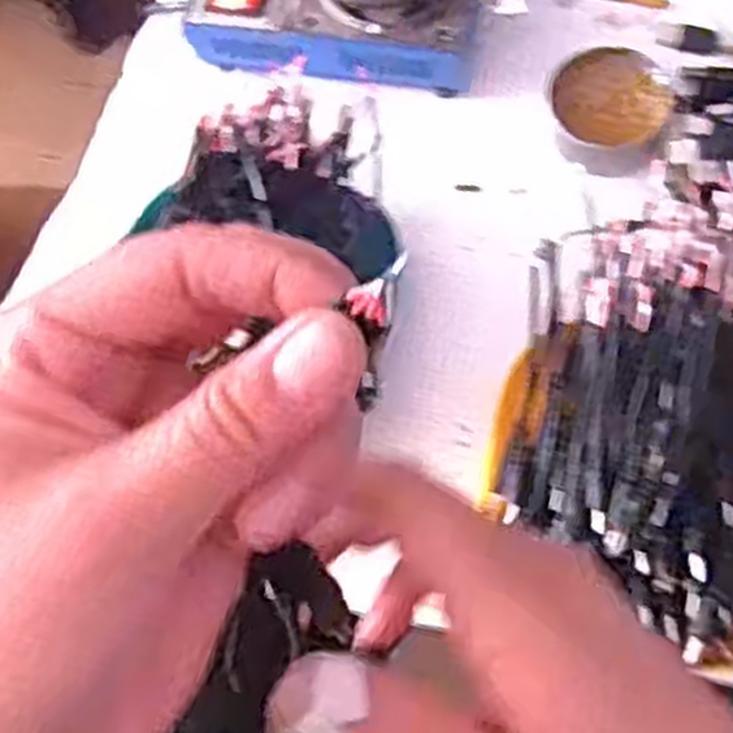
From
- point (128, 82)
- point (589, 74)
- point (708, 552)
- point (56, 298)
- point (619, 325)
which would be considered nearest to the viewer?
point (56, 298)

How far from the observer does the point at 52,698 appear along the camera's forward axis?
210 millimetres

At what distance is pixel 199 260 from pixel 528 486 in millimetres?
247

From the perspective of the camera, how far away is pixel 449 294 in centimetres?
49.7

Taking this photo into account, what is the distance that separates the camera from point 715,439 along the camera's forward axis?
402mm

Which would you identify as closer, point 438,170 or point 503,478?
point 503,478

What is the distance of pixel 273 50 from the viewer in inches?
21.30

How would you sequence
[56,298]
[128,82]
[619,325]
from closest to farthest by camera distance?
[56,298]
[619,325]
[128,82]

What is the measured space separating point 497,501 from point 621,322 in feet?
0.293

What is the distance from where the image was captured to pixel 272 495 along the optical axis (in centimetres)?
21.7

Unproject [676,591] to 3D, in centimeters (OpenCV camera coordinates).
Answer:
(11.4, 8.2, 38.6)

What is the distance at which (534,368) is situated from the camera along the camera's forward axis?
1.475ft

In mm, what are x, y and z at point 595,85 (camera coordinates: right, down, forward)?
(117, -144, 510)

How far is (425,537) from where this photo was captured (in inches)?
9.76

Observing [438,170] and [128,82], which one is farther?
[128,82]

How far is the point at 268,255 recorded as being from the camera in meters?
0.210

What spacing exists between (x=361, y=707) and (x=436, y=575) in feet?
0.101

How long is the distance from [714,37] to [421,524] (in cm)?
38.5

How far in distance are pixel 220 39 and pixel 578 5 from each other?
19.8 centimetres

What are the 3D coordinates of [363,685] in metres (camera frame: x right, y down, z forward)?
(0.001, 0.066, 0.236)

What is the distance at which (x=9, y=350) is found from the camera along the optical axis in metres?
0.217

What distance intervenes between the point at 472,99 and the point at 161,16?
194 millimetres

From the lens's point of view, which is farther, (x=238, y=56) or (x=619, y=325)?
(x=238, y=56)
